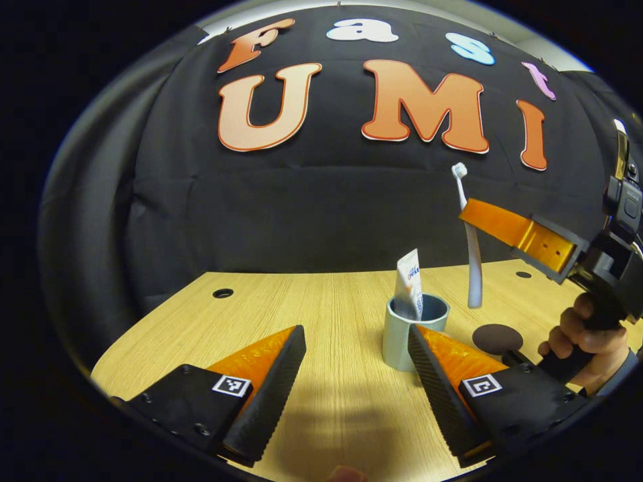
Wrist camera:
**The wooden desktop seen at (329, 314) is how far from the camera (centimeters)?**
That's 41.4 cm.

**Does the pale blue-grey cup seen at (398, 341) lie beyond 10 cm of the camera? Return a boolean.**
True

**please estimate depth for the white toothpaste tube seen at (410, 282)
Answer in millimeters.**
Maybe 217 mm.

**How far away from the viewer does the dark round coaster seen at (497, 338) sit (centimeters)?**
It's 24.3 cm away.

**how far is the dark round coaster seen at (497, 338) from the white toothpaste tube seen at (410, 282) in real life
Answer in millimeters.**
Straight line: 249 mm.

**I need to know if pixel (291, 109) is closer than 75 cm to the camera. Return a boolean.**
True

